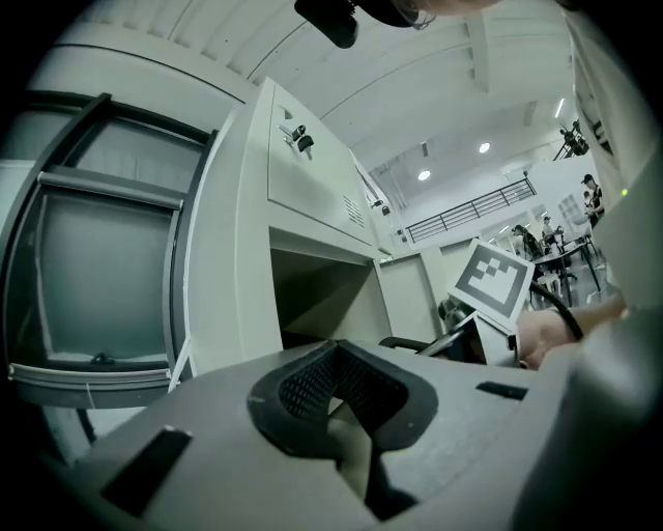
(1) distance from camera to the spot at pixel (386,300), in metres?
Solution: 0.324 metres
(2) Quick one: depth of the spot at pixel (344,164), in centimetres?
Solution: 39.0 centimetres
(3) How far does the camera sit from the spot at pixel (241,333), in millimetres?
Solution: 90 millimetres
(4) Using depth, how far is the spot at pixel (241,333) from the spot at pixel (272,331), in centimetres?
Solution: 2.3 centimetres
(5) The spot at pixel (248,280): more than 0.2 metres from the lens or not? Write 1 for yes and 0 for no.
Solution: 0
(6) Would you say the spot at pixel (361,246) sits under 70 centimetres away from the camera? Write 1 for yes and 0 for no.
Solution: 1
